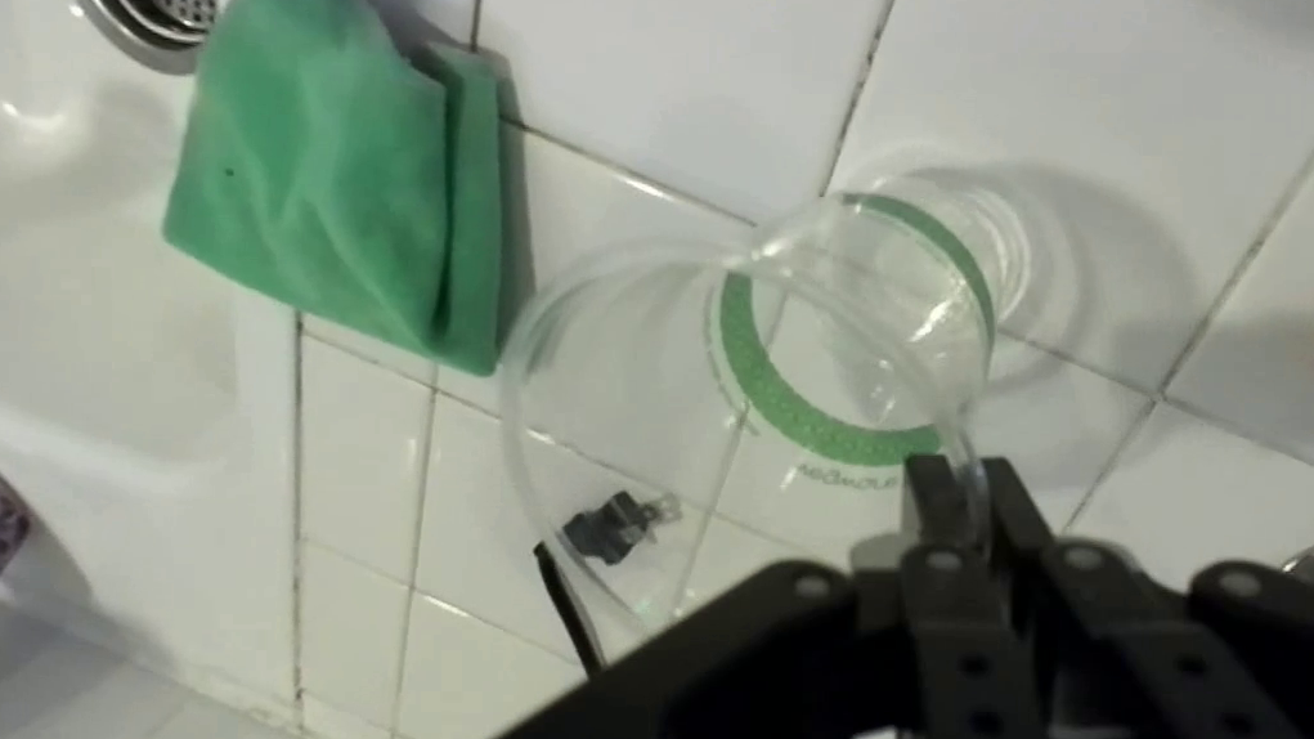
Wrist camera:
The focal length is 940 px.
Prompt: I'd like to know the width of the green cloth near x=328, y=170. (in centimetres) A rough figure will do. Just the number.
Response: 10

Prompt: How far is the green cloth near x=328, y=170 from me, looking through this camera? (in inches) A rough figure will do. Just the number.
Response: 11

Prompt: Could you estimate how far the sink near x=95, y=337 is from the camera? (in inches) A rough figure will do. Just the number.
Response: 15

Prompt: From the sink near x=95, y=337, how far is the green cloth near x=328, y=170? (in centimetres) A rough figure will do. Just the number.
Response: 18

